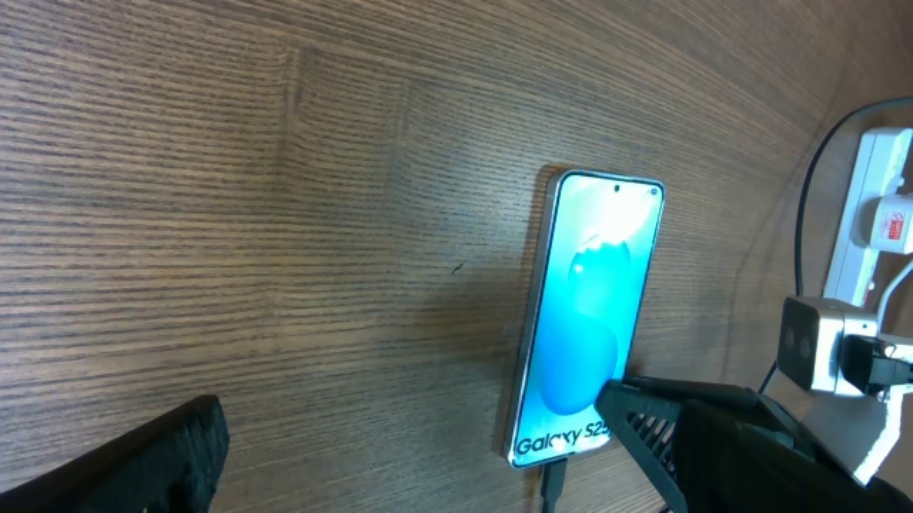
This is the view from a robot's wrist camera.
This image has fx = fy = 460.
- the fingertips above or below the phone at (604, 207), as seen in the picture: below
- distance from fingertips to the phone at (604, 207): 14.6 centimeters
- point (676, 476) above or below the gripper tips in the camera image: below
